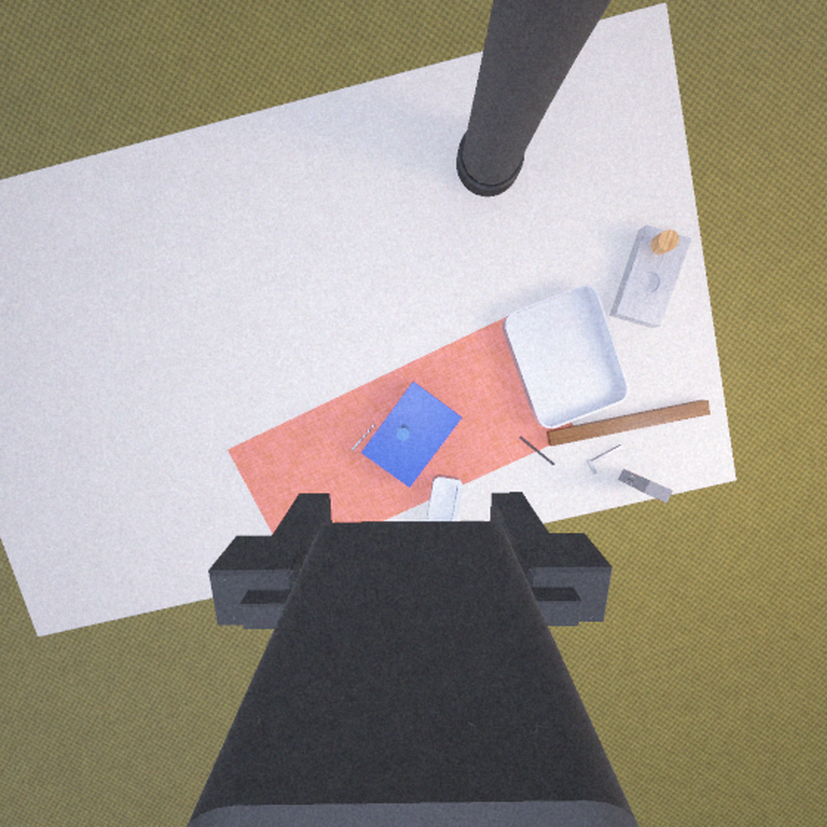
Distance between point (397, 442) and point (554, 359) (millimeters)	259 mm
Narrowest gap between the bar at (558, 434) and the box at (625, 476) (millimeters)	59 mm
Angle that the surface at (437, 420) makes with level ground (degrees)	0 degrees
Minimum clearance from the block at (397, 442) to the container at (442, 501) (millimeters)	24 mm
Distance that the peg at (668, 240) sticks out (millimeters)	17 mm
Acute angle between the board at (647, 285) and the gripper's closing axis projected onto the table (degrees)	74 degrees
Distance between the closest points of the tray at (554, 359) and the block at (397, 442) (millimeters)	101 mm
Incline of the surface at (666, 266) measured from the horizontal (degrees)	0 degrees
